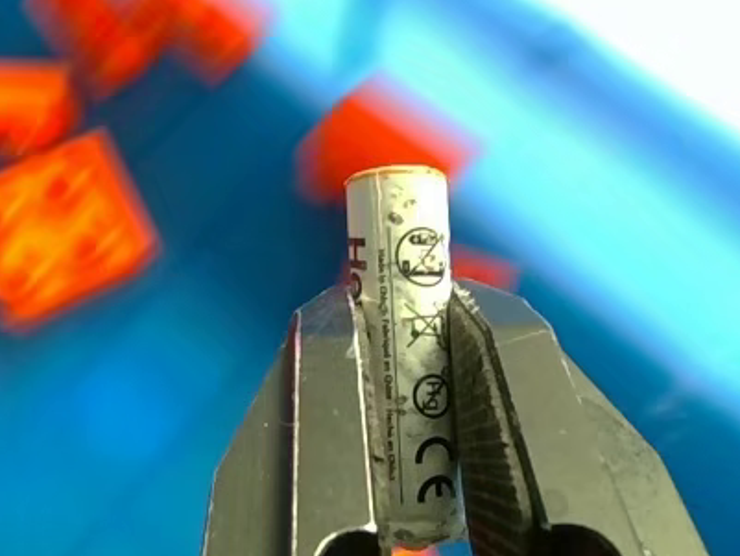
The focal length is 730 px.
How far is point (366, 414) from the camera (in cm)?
7.0
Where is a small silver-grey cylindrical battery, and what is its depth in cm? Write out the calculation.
Position in the image: (399, 235)
Edges: (395, 166), (412, 546)
Apparent span = sqrt((412 - 395)^2 + (546 - 166)^2) = 380 px
Physical span ≈ 4.7 cm
Depth = focal length * physical span / apparent span = 730 * 4.7 / 380 = 9.0 cm
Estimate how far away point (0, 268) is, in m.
0.155
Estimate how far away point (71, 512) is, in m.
0.142
